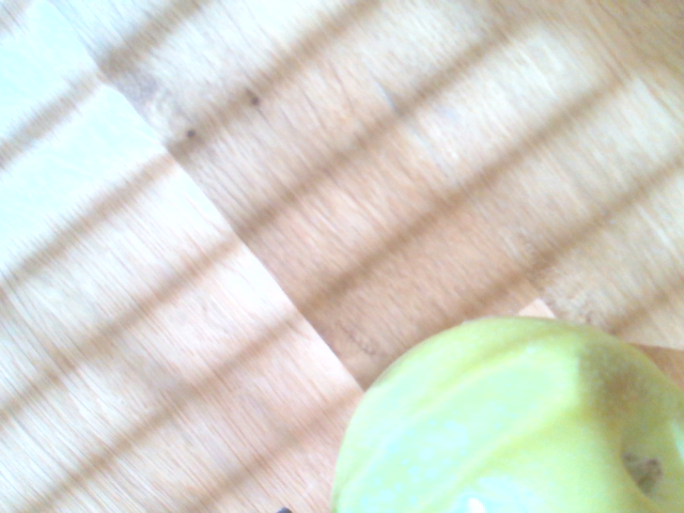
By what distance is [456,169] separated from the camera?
0.521 ft

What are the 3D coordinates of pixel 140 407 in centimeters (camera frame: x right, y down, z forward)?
(-5.2, 4.1, 16.9)

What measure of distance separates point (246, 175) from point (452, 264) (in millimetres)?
56

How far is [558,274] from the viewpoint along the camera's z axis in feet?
0.53

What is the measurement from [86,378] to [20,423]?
2.1cm

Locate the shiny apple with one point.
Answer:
(513, 422)

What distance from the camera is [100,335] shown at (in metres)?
0.17

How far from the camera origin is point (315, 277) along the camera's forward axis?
0.16m

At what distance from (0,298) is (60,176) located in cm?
3.5

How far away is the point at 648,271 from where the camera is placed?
0.16 meters

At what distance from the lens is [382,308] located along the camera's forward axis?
0.539 feet

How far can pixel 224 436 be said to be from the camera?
0.17m

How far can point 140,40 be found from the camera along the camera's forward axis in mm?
155

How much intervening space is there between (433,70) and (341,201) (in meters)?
0.04

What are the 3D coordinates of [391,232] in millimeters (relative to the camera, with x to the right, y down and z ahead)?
(12, -4, 162)
